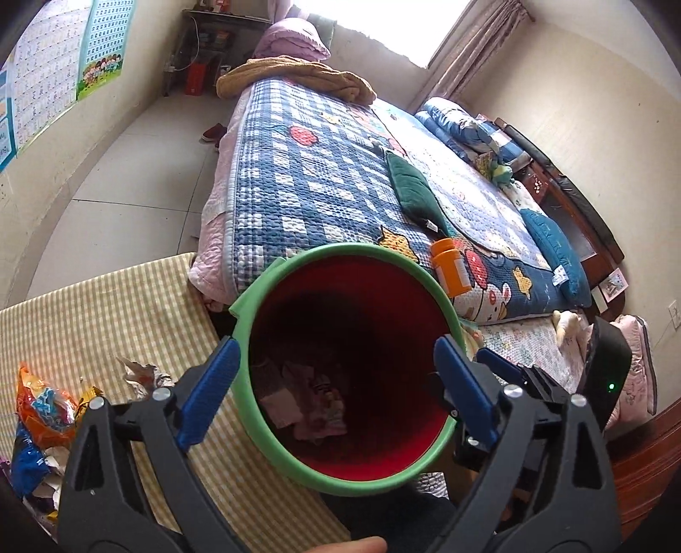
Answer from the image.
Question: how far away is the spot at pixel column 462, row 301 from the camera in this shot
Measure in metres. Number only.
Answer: 0.539

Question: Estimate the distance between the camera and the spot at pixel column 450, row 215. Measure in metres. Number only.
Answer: 0.751

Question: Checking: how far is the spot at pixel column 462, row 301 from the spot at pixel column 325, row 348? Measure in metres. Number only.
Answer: 0.331

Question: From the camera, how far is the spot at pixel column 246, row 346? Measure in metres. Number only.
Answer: 0.179

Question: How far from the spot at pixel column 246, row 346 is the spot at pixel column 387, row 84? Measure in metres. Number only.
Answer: 2.812

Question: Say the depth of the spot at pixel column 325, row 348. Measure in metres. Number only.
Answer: 0.404

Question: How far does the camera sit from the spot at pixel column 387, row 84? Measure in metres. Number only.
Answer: 2.163

